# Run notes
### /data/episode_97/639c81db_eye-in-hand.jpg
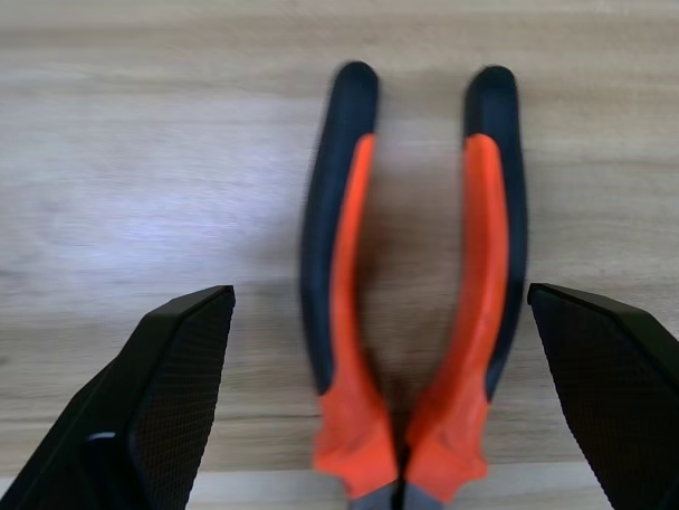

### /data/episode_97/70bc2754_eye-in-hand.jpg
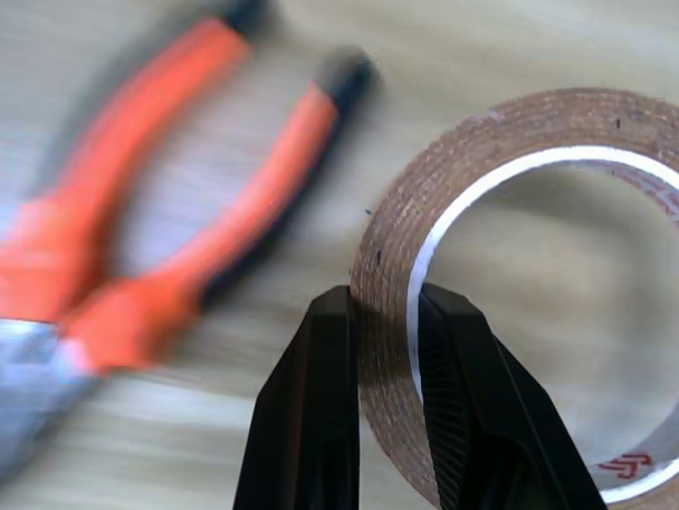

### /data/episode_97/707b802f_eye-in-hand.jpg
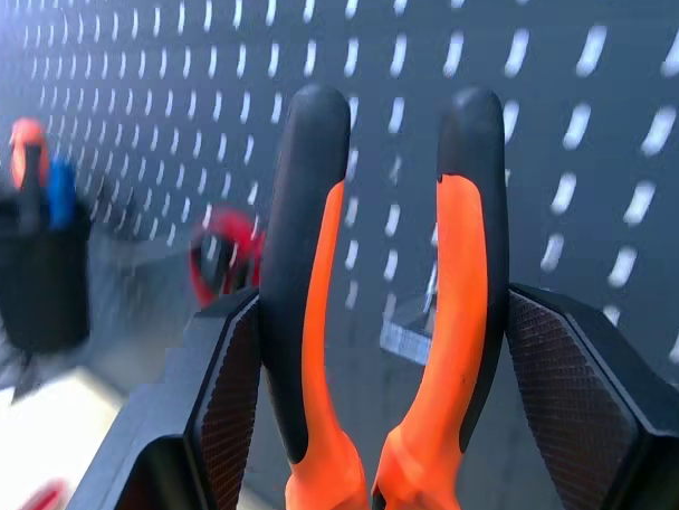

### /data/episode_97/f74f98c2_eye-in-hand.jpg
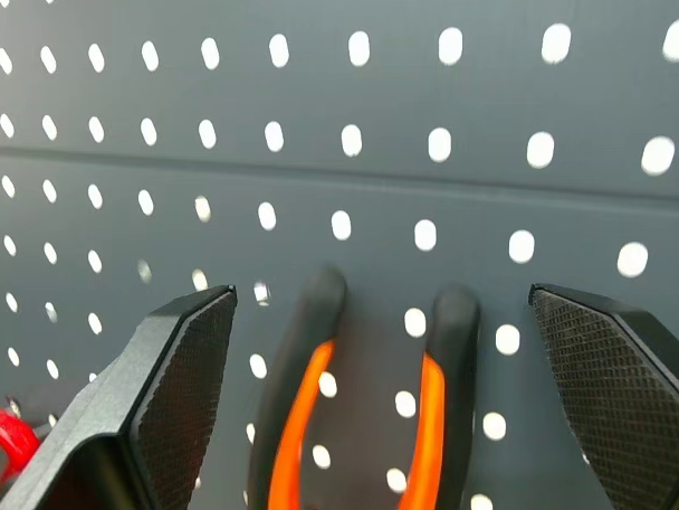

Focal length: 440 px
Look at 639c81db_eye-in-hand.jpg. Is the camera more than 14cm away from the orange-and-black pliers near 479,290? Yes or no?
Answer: no
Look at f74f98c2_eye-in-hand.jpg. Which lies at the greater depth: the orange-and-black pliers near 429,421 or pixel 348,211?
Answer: pixel 348,211
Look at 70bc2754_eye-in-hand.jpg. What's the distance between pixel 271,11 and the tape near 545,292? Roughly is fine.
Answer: about 11cm
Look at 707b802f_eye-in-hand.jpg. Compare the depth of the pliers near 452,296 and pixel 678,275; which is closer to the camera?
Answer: the pliers near 452,296
